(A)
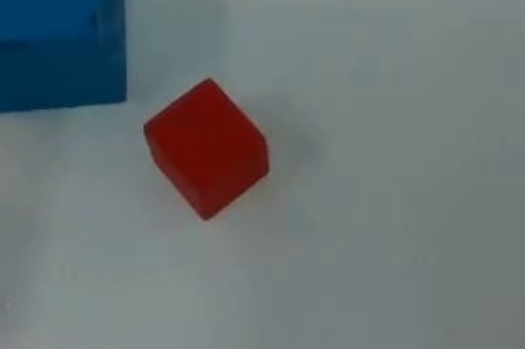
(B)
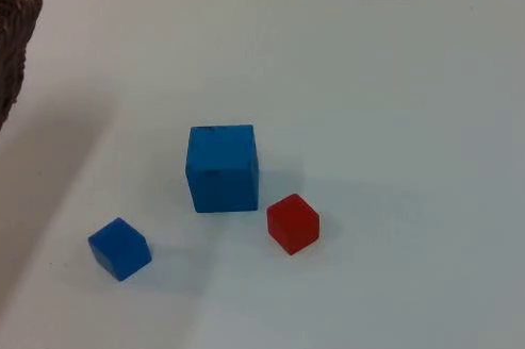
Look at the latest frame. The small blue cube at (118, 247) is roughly 3.7 centimetres across.
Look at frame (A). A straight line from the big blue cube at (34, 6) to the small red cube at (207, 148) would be 6.9 centimetres long.
